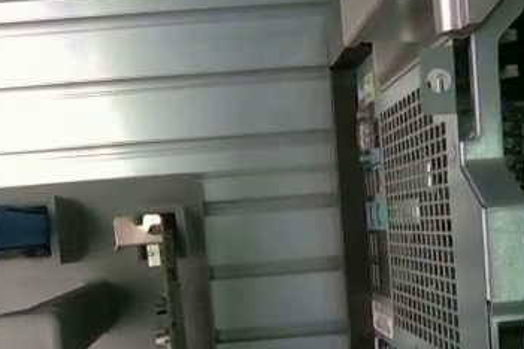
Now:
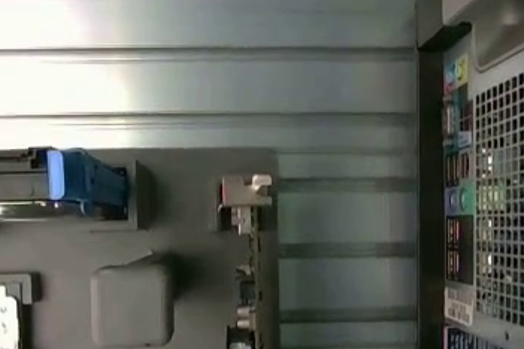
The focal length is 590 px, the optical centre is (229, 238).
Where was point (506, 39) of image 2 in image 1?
[403, 57]
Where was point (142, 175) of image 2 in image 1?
[67, 210]
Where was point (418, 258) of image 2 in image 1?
[345, 272]
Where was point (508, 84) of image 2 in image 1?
[400, 104]
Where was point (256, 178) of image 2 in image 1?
[146, 218]
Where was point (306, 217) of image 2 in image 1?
[235, 238]
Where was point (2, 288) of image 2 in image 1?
out of view
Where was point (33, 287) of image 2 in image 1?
out of view
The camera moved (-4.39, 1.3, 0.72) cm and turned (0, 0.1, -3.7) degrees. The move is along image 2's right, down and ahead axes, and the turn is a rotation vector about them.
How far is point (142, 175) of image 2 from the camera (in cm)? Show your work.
In image 1: (67, 210)
Lens distortion: small
Without the rotation = (67, 210) rotated by (0, -0.1, 3.7) degrees = (68, 200)
Shift in x = 68 - 142 = -74 px
Pixels from centre = 68 - 229 = -161 px
Depth = (focal length * move right - pixels from centre * move ahead) / shift = (590 * (-4.39) - (-161) * 0.72) / (-74) = (-2590.1 - (-115.92)) / (-74) = -2474.18 / (-74) = 33.4 cm
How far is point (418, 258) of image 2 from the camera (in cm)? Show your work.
In image 1: (345, 272)
Lens distortion: small
Without the rotation = (345, 272) rotated by (0, -0.1, 3.7) degrees = (341, 279)
Shift in x = 341 - 418 = -77 px
Pixels from centre = 341 - 229 = 112 px
Depth = (focal length * move right - pixels from centre * move ahead) / shift = (590 * (-4.39) - 112 * 0.72) / (-77) = (-2590.1 - 80.64) / (-77) = -2670.74 / (-77) = 34.7 cm
